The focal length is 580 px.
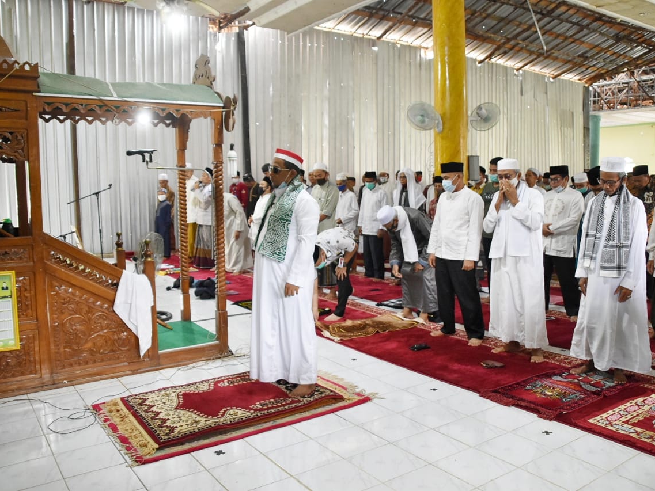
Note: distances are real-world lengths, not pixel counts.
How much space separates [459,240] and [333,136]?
740 cm

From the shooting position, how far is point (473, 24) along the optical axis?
1201 centimetres

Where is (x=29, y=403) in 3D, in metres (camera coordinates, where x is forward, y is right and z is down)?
(3.56, -1.82, 0.97)

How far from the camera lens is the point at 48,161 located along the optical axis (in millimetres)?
9223

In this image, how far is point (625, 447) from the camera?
9.32ft

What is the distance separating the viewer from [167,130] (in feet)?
33.6

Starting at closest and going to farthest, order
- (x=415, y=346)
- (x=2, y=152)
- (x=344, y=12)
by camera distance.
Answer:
(x=2, y=152)
(x=415, y=346)
(x=344, y=12)

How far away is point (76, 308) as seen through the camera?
152 inches

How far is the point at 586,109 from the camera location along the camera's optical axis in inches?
670

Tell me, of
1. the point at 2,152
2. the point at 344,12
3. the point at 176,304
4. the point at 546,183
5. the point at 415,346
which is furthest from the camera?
the point at 546,183

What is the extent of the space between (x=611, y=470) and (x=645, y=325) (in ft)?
4.65

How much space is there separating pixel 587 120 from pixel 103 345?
16642 millimetres

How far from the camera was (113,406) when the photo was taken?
11.5ft

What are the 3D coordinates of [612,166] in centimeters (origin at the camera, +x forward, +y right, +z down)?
(370, 184, -51)

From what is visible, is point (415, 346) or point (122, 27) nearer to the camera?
point (415, 346)

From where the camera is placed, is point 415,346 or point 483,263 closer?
point 415,346

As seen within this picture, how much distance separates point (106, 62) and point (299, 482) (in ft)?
29.2

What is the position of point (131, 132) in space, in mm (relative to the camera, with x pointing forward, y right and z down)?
(9840, -3322, -1911)

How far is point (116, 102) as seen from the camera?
4060 millimetres

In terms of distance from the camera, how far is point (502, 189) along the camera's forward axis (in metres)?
4.36

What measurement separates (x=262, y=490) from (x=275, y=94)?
30.9 ft

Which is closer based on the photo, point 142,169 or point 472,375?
point 472,375

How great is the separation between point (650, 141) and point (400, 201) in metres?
16.3
